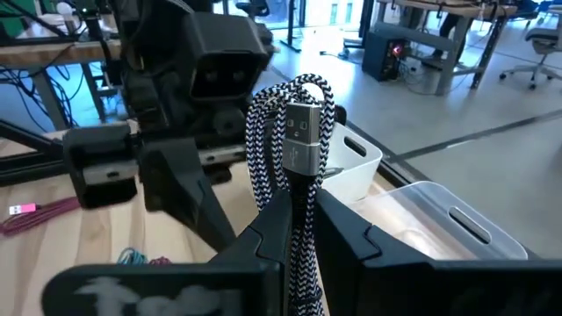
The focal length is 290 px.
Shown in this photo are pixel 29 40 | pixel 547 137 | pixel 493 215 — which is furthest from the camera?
pixel 547 137

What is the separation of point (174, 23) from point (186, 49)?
5.7 cm

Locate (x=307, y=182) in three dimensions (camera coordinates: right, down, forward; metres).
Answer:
(0.010, 0.009, 0.101)

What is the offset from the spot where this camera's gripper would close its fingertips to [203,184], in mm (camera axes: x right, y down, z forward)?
(-53, -3, 48)

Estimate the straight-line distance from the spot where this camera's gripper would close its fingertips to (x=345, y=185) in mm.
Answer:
322

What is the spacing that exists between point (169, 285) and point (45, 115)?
6.283 feet

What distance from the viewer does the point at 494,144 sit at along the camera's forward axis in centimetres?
214.2

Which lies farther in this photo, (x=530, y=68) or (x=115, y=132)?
(x=530, y=68)

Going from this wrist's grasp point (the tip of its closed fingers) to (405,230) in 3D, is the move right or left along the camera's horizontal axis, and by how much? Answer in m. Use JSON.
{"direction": "right", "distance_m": 0.172}

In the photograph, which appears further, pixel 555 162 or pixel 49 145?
pixel 555 162

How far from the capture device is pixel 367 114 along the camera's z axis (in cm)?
255.3

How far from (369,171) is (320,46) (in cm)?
431.2

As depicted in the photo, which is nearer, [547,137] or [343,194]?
[343,194]

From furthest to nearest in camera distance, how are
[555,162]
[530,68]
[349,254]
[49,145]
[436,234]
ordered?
[530,68] > [555,162] > [49,145] > [436,234] > [349,254]

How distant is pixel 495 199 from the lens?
1634 mm

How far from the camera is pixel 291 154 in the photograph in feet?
0.331

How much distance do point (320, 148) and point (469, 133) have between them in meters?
2.640

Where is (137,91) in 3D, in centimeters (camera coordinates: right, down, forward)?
(-10.5, -4.8, 21.0)

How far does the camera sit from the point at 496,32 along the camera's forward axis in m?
2.953

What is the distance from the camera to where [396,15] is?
3582mm

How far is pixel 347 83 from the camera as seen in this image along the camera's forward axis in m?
3.199

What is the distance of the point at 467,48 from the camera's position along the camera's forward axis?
3.494 meters

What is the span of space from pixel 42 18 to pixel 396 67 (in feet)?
10.708

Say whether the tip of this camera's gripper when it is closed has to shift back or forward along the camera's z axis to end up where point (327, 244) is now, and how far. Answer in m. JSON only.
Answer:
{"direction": "back", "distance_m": 0.024}

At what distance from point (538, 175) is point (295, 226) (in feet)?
7.841

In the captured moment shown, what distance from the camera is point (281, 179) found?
0.359 ft

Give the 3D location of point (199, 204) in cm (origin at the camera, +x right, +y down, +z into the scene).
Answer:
(-4.2, 2.5, 15.0)
